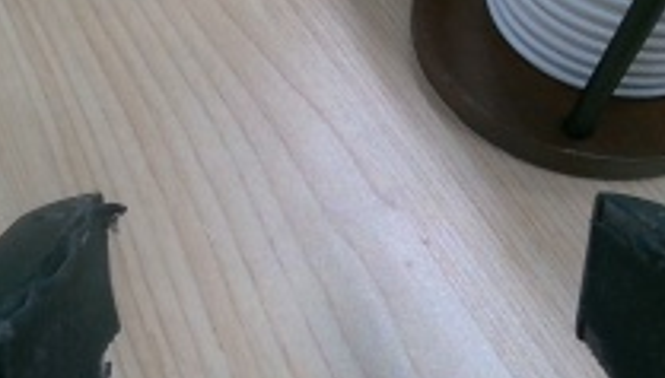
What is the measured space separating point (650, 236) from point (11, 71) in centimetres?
19.7

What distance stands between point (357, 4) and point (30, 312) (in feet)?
0.574

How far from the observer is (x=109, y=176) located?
0.196 meters

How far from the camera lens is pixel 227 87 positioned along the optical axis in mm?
210

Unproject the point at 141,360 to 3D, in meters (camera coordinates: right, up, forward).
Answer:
(-0.048, -0.043, 0.170)

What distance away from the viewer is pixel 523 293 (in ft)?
0.582

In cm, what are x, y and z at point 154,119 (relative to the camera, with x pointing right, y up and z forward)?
(-5.4, 2.1, 20.5)

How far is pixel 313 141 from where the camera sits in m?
0.200

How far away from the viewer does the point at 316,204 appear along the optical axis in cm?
19.0

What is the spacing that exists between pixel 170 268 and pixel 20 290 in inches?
4.40

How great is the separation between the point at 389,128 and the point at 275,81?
38 millimetres

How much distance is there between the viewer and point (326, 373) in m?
0.168

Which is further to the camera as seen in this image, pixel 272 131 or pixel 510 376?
pixel 272 131

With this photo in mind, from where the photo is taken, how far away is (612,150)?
0.183 meters

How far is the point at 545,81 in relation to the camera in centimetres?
19.4

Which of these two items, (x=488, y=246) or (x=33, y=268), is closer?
(x=33, y=268)

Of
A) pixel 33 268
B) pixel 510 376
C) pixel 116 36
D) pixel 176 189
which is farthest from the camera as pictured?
pixel 116 36

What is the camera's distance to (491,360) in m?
0.169

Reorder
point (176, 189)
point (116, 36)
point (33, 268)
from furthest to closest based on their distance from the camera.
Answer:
point (116, 36) → point (176, 189) → point (33, 268)

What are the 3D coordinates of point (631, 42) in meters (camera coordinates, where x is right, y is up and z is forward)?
(0.062, 0.031, 0.149)

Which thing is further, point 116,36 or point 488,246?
point 116,36

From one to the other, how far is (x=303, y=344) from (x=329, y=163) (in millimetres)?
53

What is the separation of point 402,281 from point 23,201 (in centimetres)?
10.9
